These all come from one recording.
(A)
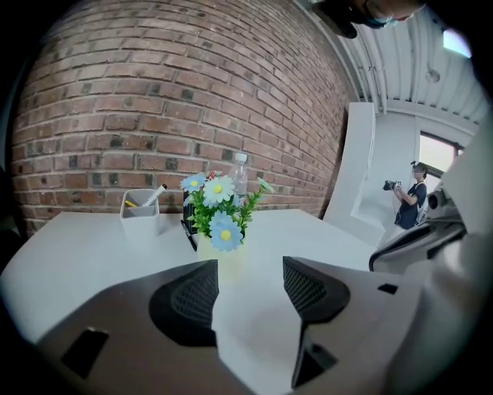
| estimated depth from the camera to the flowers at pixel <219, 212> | 0.146 m |
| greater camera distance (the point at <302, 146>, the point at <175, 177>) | The point at <302, 146> |
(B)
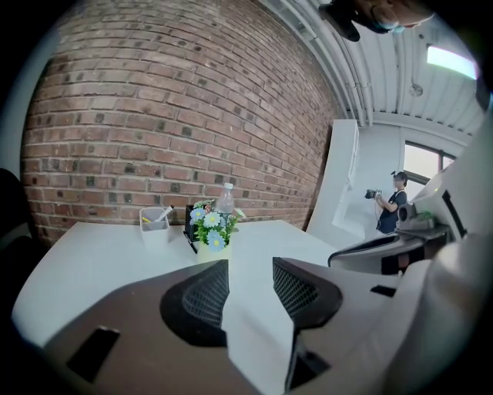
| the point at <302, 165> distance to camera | 0.939 m |
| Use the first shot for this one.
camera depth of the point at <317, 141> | 0.717 m |
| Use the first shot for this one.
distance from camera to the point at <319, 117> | 0.647 m |
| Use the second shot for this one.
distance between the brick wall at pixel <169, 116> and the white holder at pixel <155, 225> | 0.411 m |
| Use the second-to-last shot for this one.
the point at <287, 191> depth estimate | 0.696 m |
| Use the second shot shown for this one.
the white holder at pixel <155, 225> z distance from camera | 0.341 m |
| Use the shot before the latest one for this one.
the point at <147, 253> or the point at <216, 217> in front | The point at <216, 217> |
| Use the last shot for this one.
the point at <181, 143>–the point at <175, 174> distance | 0.131 m |
